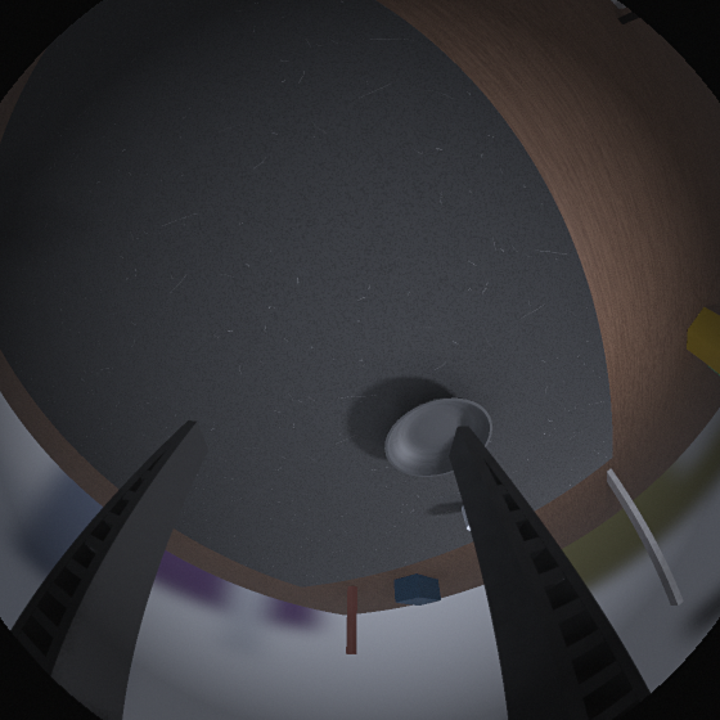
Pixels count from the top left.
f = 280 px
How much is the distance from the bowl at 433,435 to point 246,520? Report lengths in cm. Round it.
Approximately 38 cm.
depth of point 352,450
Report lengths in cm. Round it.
Approximately 31 cm.
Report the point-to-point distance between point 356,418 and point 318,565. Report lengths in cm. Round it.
Approximately 49 cm.
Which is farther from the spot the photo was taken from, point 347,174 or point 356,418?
Point 356,418.
